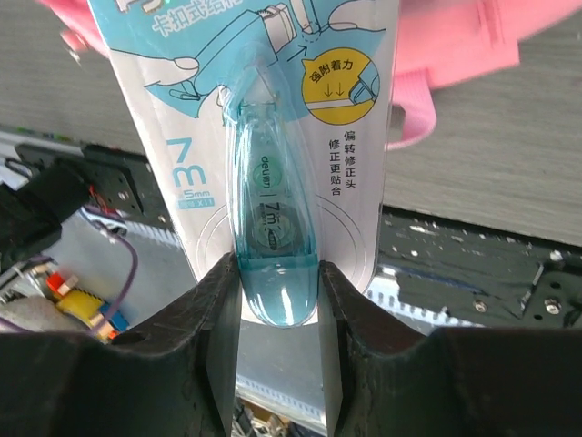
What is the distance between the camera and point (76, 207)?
Its depth is about 18.9 in.
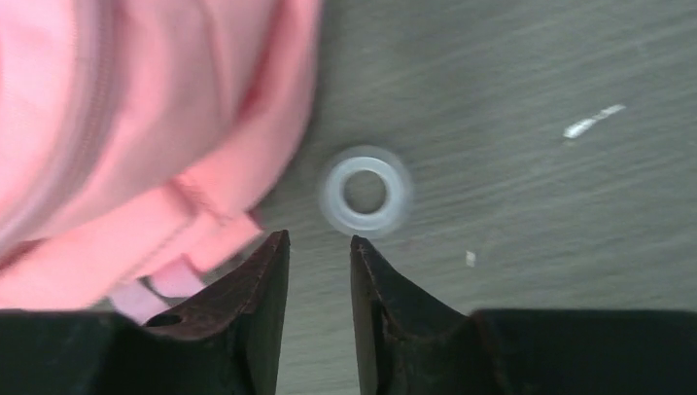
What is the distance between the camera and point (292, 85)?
Its depth is about 6.5 in.
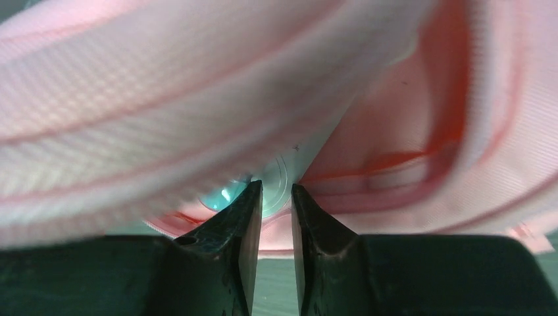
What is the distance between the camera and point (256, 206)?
Its depth is about 5.2 in.
